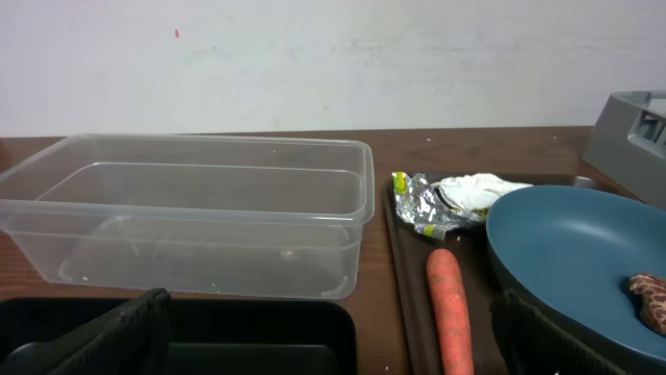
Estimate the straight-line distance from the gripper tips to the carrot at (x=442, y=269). 22 cm
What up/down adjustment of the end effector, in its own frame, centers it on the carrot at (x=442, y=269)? 12 cm down
